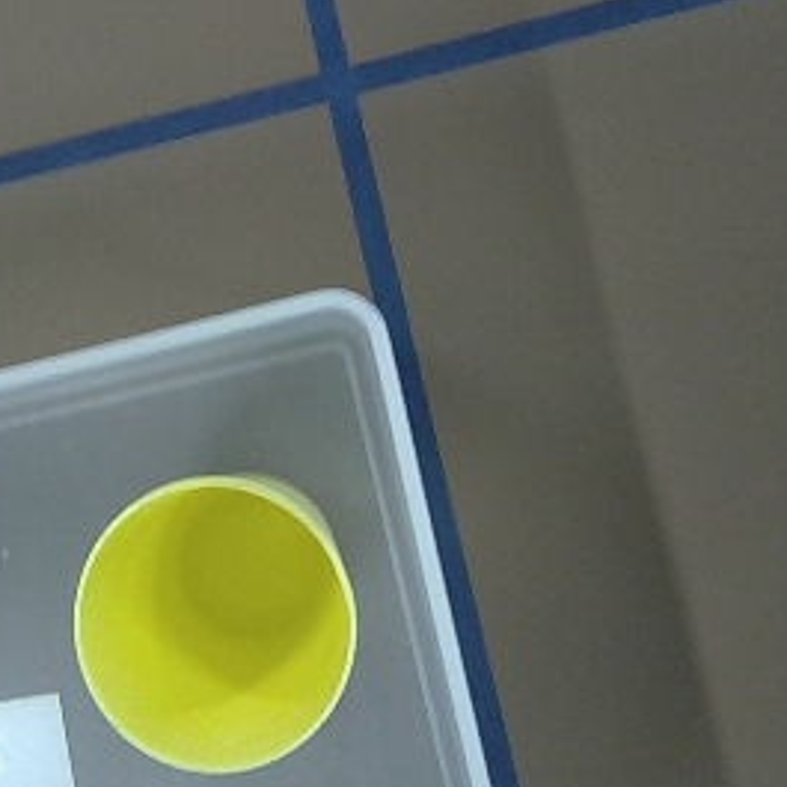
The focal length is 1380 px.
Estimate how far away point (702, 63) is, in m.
0.465
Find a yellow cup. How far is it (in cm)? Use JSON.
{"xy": [218, 616], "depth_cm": 45.3}
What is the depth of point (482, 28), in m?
0.475
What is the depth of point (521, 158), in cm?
47.0
